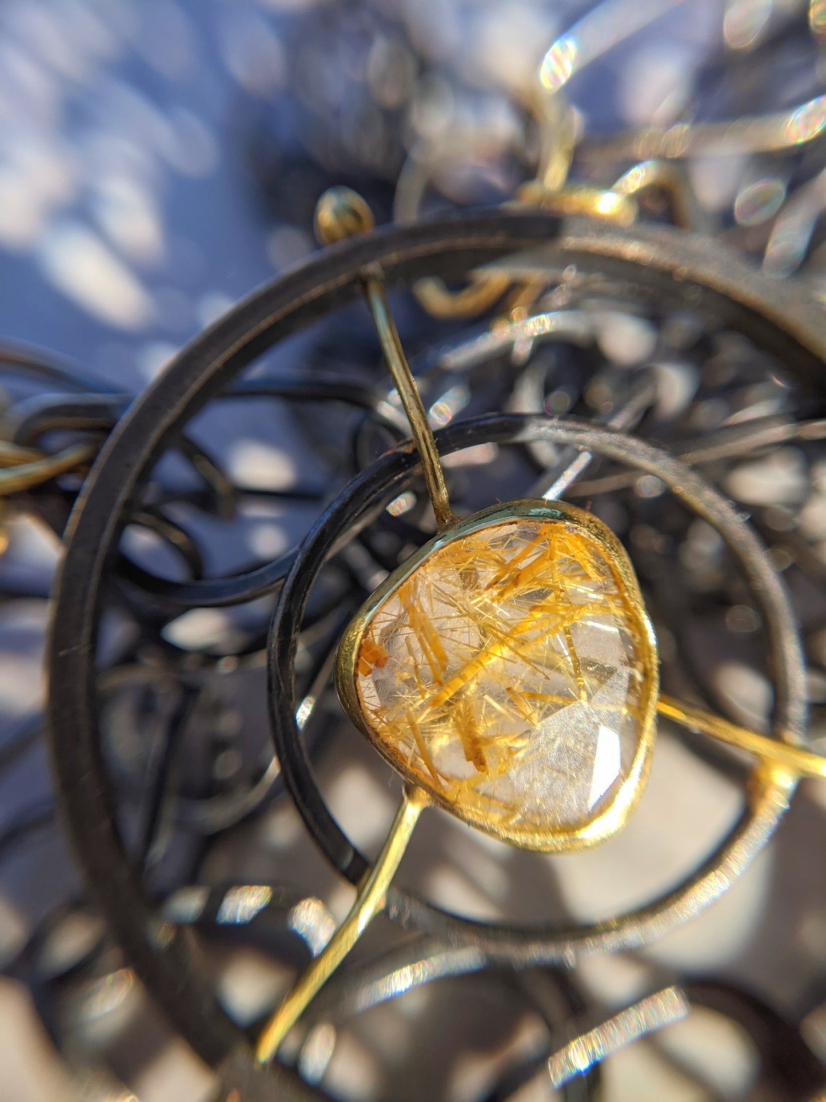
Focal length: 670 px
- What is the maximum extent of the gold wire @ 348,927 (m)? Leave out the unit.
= 0.012
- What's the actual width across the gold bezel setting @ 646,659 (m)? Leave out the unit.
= 0.013
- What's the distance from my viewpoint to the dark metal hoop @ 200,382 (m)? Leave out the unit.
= 0.028
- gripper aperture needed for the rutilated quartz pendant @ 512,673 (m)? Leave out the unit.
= 0.013
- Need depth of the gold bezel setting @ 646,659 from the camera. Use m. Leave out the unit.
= 0.026
